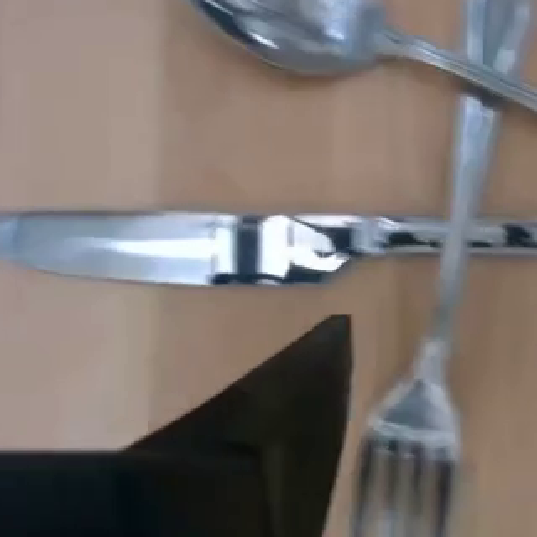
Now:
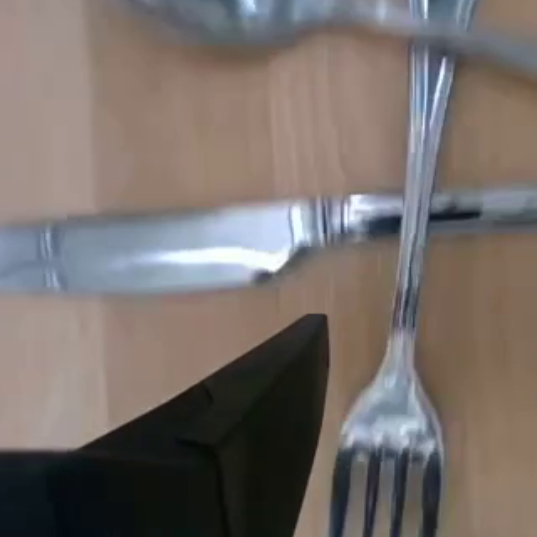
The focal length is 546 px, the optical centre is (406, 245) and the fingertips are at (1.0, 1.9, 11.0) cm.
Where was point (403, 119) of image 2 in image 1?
[447, 152]
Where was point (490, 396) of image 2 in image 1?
[505, 400]
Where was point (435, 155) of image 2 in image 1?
[474, 185]
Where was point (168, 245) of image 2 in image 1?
[223, 245]
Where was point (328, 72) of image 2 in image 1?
[385, 103]
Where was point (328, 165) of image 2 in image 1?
[378, 184]
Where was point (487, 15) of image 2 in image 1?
[529, 69]
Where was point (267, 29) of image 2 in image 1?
[334, 57]
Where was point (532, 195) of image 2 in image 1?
out of view
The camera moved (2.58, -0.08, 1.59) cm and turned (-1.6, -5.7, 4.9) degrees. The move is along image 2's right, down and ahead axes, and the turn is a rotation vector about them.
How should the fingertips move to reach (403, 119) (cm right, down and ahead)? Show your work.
Same point in image 1: (447, 152)
Lens distortion: small
With the camera's turn undone = (447, 152) rotated by (1.6, 5.7, -4.9) degrees = (494, 129)
Parallax in x = 494 − 403 = 91 px
Pixels from centre = 494 − 406 = 88 px
Depth = (focal length × move right − pixels from centre × move ahead) / parallax = (546 × 2.58 − 88 × 1.59) / 91 = (1408.68 − 139.92) / 91 = 1268.76 / 91 = 13.9 cm
Right of the camera = (x − centre x) × depth / focal length = (403 − 406) × 13.9 / 546 = -0.1 cm
Down from the camera = (y − centre y) × depth / focal length = (119 − 245) × 13.9 / 546 = -3.2 cm
Offset = (right, down, depth) − fingertips = (-0.1, -3.2, 13.9) − (1.0, 1.9, 11.0) = (-1.1, -5.1, 2.9) cm
Between the fingers? no
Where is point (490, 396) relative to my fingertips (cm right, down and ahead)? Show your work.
Same point in image 1: (505, 400)
Lens distortion: small
With the camera's turn undone = (505, 400) rotated by (1.6, 5.7, -4.9) degrees = (574, 376)
Parallax in x = 574 − 490 = 84 px
Pixels from centre = 574 − 406 = 168 px
Depth = (focal length × move right − pixels from centre × move ahead) / parallax = (546 × 2.58 − 168 × 1.59) / 84 = (1408.68 − 267.12) / 84 = 1141.56 / 84 = 13.6 cm
Right of the camera = (x − centre x) × depth / focal length = (490 − 406) × 13.6 / 546 = 2.1 cm
Down from the camera = (y − centre y) × depth / focal length = (396 − 245) × 13.6 / 546 = 3.8 cm
Offset = (right, down, depth) − fingertips = (2.1, 3.8, 13.6) − (1.0, 1.9, 11.0) = (1.1, 1.9, 2.6) cm
Between the fingers? no
